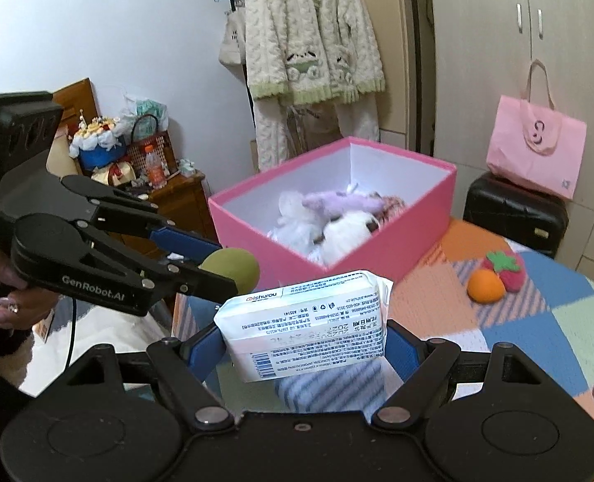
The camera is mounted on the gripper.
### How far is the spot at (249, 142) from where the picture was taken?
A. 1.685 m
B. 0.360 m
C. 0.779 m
A

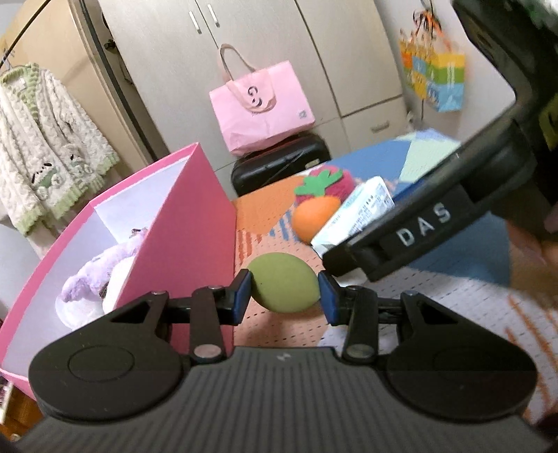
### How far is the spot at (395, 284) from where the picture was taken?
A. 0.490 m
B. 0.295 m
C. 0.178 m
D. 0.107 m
C

